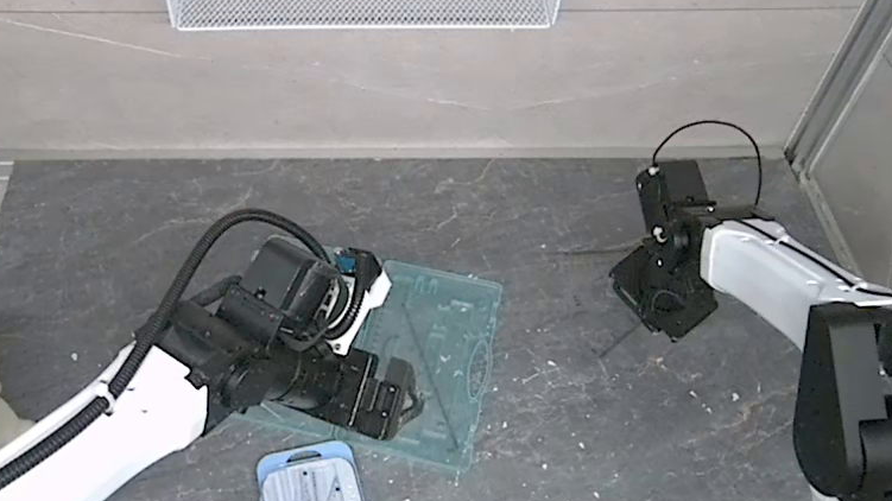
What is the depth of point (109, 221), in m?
1.159
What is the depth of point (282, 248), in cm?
63.7
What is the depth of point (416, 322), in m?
1.047
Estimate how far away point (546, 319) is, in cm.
105.7
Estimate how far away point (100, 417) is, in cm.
51.3
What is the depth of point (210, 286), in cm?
64.7
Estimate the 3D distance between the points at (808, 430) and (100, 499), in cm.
46.5
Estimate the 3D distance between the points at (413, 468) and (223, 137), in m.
0.565
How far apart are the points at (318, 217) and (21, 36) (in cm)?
45.0
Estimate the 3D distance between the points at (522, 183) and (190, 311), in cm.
71.5
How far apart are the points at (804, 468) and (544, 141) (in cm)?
74.0
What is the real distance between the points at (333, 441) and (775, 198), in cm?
71.0
